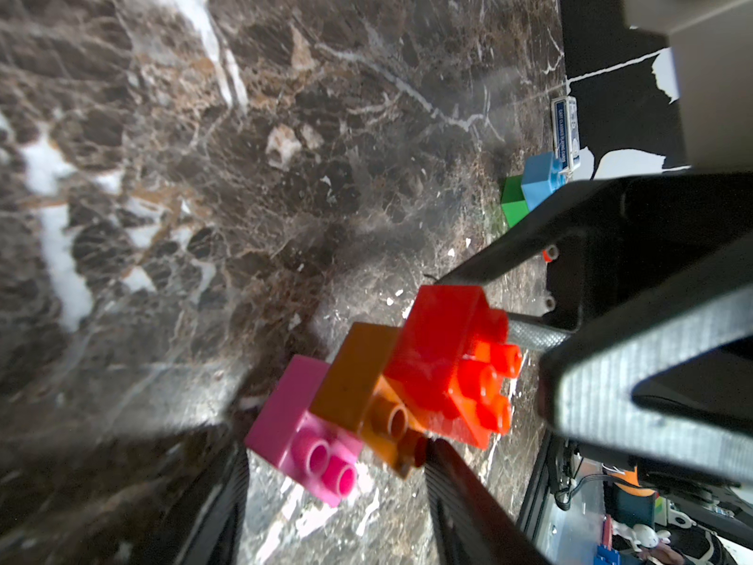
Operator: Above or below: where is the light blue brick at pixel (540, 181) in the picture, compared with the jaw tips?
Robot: In the picture, the light blue brick at pixel (540, 181) is above the jaw tips.
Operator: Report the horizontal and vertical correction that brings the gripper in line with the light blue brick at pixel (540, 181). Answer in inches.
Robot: Translate 6.5 inches right and 1.5 inches up.
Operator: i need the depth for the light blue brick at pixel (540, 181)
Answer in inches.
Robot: Its depth is about 9.7 inches.
